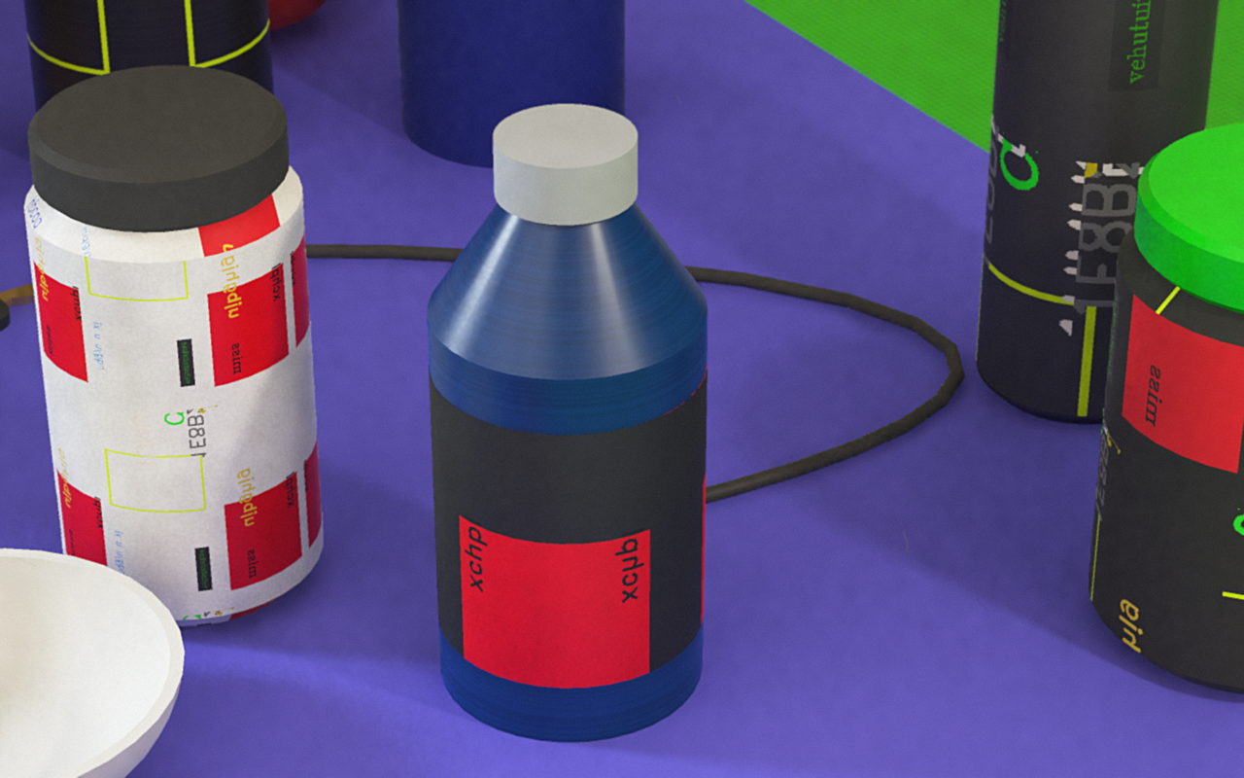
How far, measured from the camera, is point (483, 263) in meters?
0.647

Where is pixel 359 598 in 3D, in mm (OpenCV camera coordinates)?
(-62, 49, 734)

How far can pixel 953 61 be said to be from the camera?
9.818 ft

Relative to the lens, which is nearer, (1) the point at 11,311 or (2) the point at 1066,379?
(2) the point at 1066,379

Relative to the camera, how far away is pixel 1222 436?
663mm

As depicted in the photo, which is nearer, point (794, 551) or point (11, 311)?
point (794, 551)

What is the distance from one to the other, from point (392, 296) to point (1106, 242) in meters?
0.205

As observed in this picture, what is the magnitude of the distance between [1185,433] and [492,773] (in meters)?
0.167

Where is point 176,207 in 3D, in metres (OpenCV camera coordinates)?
(-0.095, -0.039, 0.665)

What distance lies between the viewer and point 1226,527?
673 mm

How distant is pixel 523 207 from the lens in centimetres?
63.7

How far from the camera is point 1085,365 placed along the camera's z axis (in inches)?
30.97

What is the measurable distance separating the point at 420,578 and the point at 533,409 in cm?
11.1

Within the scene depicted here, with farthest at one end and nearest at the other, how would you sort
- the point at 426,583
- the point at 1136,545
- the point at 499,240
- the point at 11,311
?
the point at 11,311 → the point at 426,583 → the point at 1136,545 → the point at 499,240

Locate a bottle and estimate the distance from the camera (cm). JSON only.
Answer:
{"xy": [569, 443], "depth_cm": 64.6}

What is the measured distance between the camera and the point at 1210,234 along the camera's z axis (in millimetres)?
651

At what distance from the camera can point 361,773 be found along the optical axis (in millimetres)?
676

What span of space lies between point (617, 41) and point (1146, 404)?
0.977 feet
